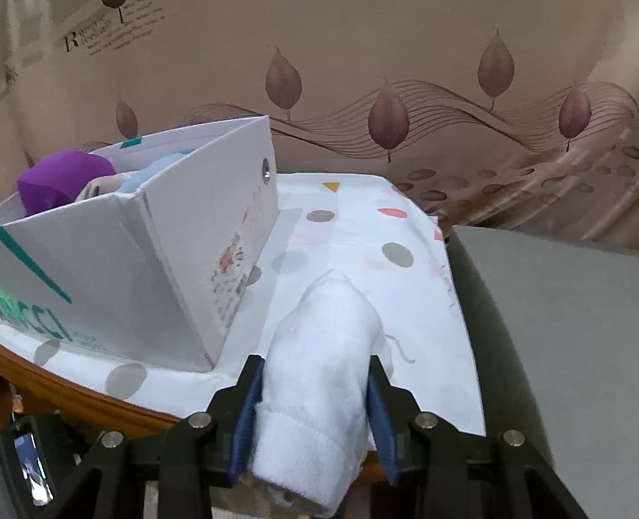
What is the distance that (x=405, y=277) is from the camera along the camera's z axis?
0.810 feet

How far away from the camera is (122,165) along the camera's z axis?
32.2 cm

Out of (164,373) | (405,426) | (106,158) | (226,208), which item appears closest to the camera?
(405,426)

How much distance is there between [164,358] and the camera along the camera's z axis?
0.528 feet

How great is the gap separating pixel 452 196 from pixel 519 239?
136 mm

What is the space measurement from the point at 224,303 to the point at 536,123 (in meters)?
0.451

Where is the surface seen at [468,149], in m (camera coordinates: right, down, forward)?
(0.218, -0.165, 0.384)

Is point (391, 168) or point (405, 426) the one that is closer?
point (405, 426)

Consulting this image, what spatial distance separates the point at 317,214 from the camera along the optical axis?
13.31 inches

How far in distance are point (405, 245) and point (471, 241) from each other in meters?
0.127

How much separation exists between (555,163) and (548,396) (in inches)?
12.19

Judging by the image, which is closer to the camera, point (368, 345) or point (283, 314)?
point (368, 345)

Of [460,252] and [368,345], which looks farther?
[460,252]

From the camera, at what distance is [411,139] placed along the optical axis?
15.82 inches

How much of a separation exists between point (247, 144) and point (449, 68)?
289 millimetres

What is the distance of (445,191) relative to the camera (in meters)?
0.451

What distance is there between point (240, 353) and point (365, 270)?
12.1 centimetres

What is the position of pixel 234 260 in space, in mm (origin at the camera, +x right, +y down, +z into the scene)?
(-60, 0, 210)

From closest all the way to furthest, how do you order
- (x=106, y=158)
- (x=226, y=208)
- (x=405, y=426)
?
(x=405, y=426), (x=226, y=208), (x=106, y=158)

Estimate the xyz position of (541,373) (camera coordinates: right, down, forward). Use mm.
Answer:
(181, 88, 183)

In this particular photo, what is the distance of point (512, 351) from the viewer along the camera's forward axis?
20.9 cm

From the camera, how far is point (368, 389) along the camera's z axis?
0.333ft

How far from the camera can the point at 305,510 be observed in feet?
0.254
